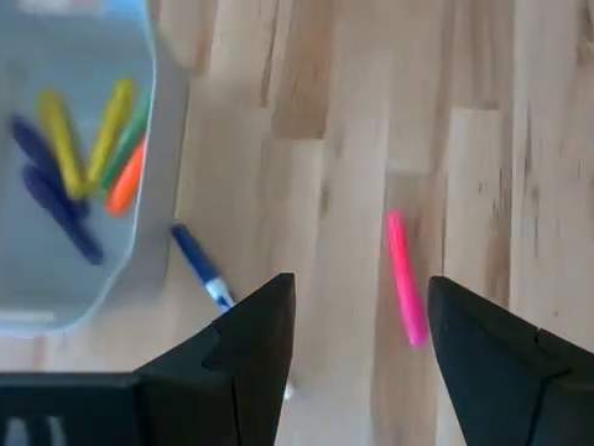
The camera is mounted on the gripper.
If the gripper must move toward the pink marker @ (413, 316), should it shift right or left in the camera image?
Right
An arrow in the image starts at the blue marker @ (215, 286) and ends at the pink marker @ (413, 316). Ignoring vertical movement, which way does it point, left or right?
Right
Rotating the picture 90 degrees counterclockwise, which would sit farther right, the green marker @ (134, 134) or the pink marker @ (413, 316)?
The pink marker
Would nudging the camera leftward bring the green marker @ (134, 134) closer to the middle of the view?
Yes
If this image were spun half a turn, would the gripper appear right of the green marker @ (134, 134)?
No
